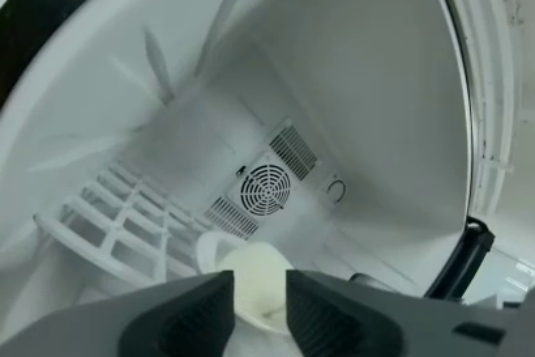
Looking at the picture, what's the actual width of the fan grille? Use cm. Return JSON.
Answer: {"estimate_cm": 8.1}
